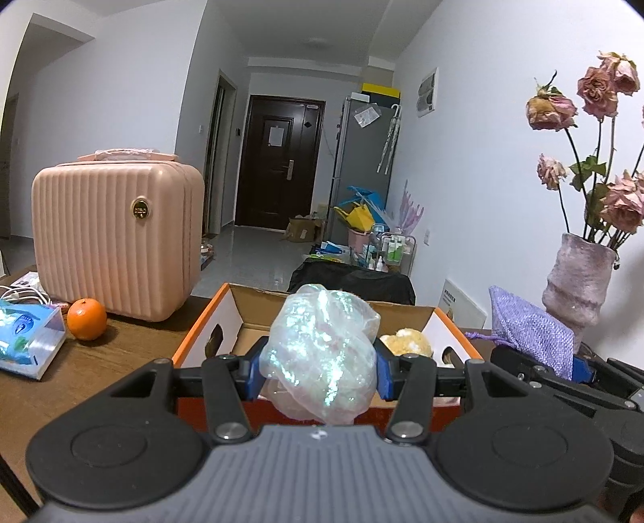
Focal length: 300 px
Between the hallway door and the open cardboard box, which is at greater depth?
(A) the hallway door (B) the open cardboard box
A
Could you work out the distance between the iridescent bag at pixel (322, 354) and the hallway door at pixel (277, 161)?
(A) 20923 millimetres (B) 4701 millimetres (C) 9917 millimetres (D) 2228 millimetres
B
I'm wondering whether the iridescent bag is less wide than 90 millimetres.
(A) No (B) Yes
B
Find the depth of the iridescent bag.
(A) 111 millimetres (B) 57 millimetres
A
